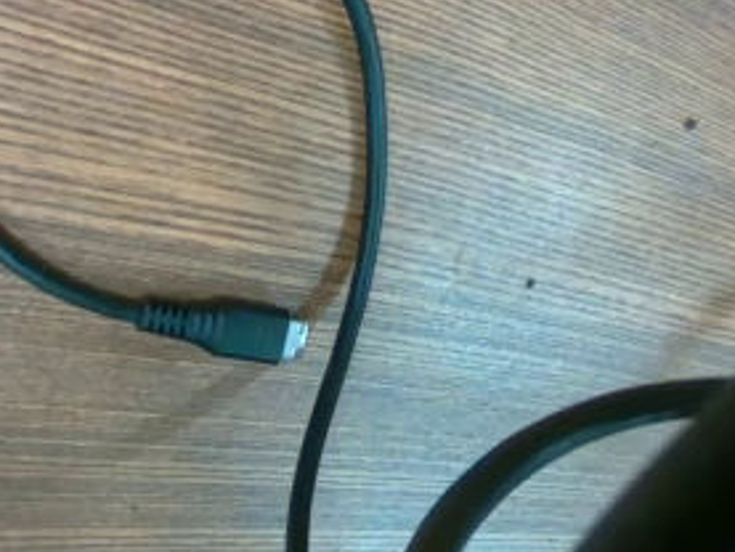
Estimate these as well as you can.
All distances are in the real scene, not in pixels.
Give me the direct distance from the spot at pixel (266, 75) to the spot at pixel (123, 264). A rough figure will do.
6 cm

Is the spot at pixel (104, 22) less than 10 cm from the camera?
no

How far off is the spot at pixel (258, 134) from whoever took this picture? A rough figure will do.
22 cm

